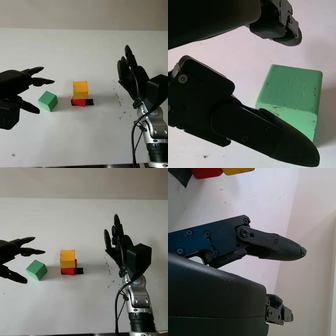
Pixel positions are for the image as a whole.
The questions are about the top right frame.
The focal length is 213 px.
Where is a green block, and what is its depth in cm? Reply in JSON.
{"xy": [291, 102], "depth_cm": 15.7}
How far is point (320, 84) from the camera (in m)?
0.168
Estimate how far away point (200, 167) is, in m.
0.176
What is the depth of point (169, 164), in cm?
18.0
